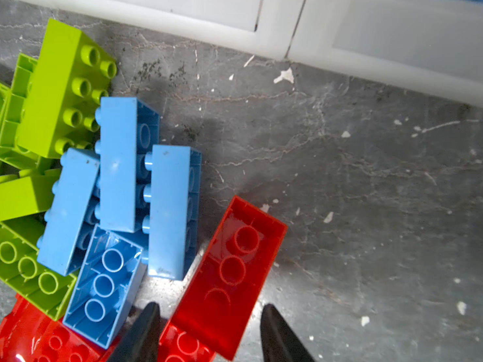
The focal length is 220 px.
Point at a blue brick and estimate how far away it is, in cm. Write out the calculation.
Location: (62, 244)
Edge pixels: (55, 271), (90, 150)
Size in pixels = √((90 - 55)² + (271 - 150)²) = 126 px
Real size ≈ 6.5 cm
Distance from the camera = focal length · real size / size in pixels = 220 · 6.5 / 126 = 11.3 cm
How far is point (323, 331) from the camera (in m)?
0.134
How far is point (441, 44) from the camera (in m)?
0.081
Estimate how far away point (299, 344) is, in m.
0.071
